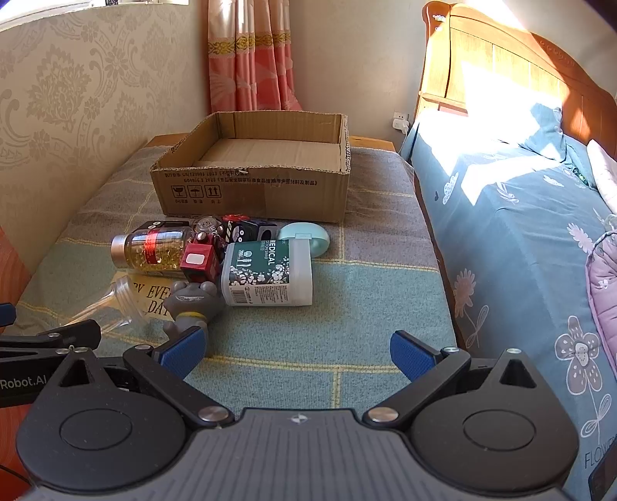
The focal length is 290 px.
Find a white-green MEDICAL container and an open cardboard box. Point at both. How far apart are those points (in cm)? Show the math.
White-green MEDICAL container: at (266, 272), depth ≈ 25.7 cm
Open cardboard box: at (255, 185), depth ≈ 32.8 cm
Gap in the image plane ≈ 10.3 cm
Depth gap = 32.8 − 25.7 = 7.1 cm
Straight-line distance = √(gap in the image plane² + depth gap²) = √(10.3² + 7.1²) = 12.5 cm
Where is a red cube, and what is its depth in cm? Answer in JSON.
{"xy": [199, 262], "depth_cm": 25.8}
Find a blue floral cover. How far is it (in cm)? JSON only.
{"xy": [521, 231], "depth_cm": 54.5}
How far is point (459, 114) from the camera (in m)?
1.110
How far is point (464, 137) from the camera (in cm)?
94.1
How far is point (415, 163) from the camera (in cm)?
124.4
